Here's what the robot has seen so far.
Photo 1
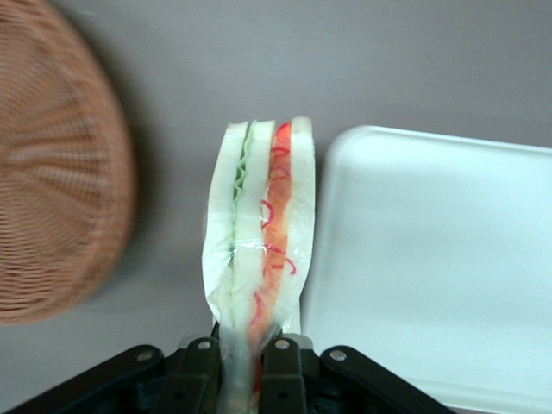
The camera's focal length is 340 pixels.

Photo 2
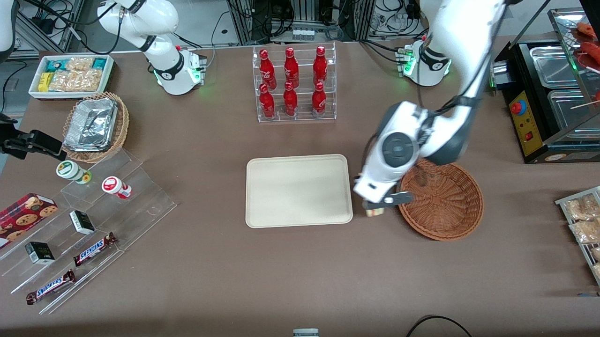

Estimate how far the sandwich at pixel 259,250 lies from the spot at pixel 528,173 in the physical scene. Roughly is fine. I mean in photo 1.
27 centimetres.
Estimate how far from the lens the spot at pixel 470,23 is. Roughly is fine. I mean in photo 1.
25 centimetres.
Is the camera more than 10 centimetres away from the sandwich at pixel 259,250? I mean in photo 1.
Yes.
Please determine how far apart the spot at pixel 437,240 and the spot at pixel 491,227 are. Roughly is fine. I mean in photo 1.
5 centimetres.
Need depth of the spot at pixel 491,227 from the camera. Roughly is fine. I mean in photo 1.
29 centimetres.
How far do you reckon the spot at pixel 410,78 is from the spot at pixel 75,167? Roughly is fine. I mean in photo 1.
29 centimetres.
